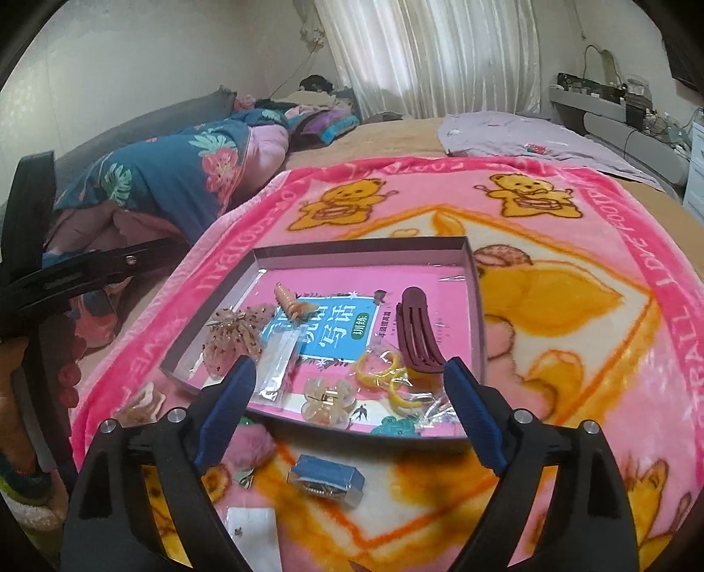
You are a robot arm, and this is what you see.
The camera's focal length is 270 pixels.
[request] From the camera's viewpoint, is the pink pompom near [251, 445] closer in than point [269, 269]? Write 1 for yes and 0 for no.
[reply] 1
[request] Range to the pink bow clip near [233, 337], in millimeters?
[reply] 260 mm
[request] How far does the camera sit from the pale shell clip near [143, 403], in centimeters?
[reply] 21 cm
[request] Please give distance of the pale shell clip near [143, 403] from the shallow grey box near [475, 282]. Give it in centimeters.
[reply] 37 cm
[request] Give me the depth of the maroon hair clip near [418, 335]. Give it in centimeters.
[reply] 22 cm
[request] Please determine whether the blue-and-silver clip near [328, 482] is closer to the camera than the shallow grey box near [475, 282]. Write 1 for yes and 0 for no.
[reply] 1
